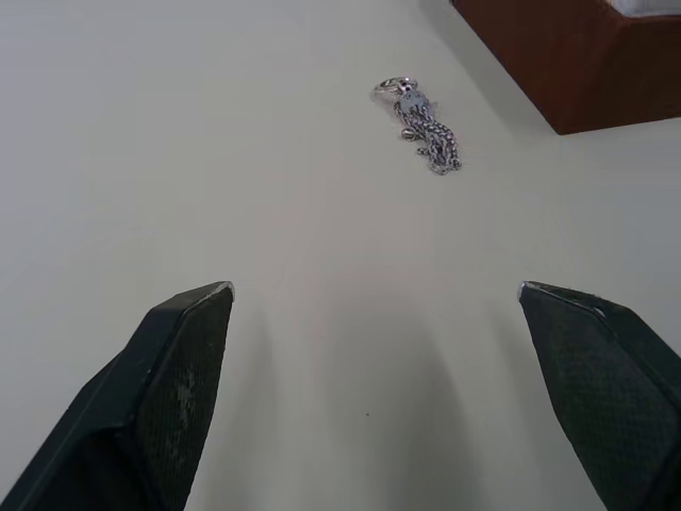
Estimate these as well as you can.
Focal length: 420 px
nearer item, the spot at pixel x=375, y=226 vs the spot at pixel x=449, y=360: the spot at pixel x=449, y=360
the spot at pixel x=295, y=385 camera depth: 0.12 meters
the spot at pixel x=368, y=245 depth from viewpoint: 0.15 meters
